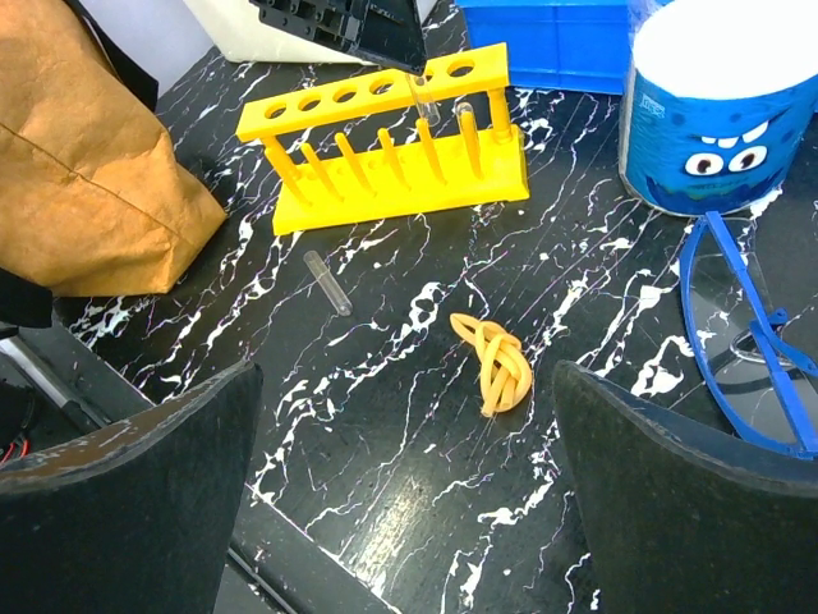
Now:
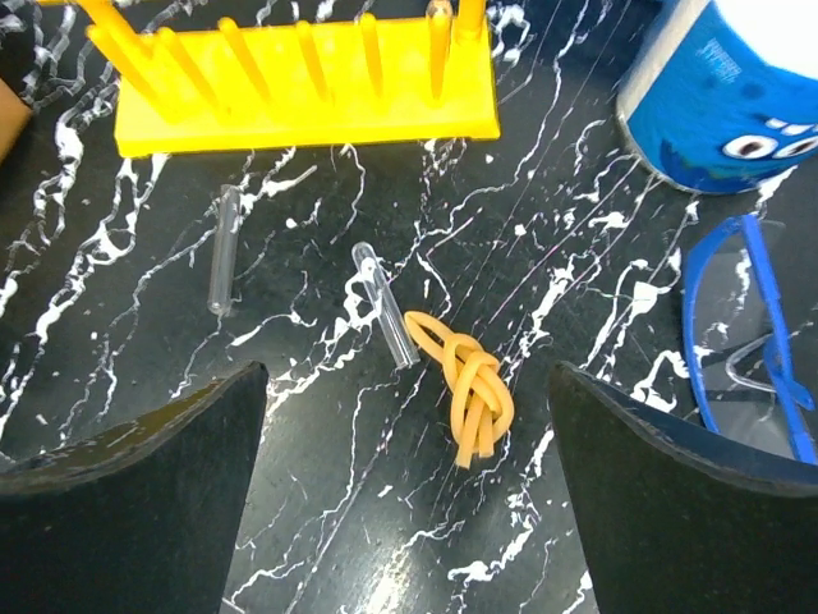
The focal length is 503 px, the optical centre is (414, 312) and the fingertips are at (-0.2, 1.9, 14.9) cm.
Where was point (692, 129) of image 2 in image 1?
[657, 161]
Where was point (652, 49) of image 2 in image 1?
[624, 118]
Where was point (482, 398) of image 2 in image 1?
[505, 367]
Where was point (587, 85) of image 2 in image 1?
[596, 158]
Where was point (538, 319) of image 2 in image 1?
[558, 317]
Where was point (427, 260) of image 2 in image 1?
[472, 281]
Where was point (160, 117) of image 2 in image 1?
[301, 207]
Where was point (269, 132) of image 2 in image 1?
[367, 210]
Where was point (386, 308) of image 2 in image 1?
[439, 315]
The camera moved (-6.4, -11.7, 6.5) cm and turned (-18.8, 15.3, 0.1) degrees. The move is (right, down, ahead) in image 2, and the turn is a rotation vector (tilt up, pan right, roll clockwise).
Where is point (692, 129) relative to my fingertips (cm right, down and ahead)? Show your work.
Match in image 1: (657, 161)
Lens distortion: small
Corrected for the turn = (657, 161) rotated by (18.8, -15.3, -0.1) degrees = (531, -22)
Shift in x = 531 - 692 = -161 px
Pixels from centre = 531 - 414 = 117 px
Depth = (focal length * move right - pixels from centre * move ahead) / shift = (503 * (-6.4) - 117 * 6.5) / (-161) = (-3219.2 - 760.5) / (-161) = -3979.7 / (-161) = 24.7 cm
Right of the camera: about 13.9 cm
Down from the camera: about -9.1 cm
Offset = (right, down, depth) - fingertips = (13.9, -9.1, 24.7) - (-0.2, 1.9, 14.9) = (14.1, -11.0, 9.8) cm
Between the fingers? no
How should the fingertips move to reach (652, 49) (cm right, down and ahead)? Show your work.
Match in image 1: (624, 118)
Lens distortion: small
Corrected for the turn = (624, 118) rotated by (18.8, -15.3, -0.1) degrees = (503, -82)
Shift in x = 503 - 652 = -149 px
Pixels from centre = 503 - 414 = 89 px
Depth = (focal length * move right - pixels from centre * move ahead) / shift = (503 * (-6.4) - 89 * 6.5) / (-149) = (-3219.2 - 578.5) / (-149) = -3797.7 / (-149) = 25.5 cm
Right of the camera: about 12.3 cm
Down from the camera: about -13.5 cm
Offset = (right, down, depth) - fingertips = (12.3, -13.5, 25.5) - (-0.2, 1.9, 14.9) = (12.5, -15.4, 10.6) cm
Between the fingers? no
